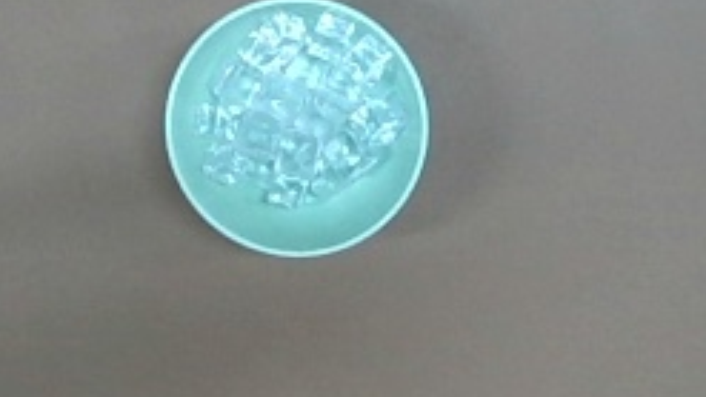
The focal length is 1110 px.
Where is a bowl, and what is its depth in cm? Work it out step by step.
Position in the image: (198, 192)
Opposite edges: (164, 128), (430, 128)
Apparent size = 430 − 164 = 266 px
Real size ≈ 13.7 cm
Distance = focal length × real size / apparent size = 1110 × 13.7 / 266 = 57.2 cm
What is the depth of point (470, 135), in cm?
61.3
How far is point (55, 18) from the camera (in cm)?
60.8
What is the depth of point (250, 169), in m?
0.595
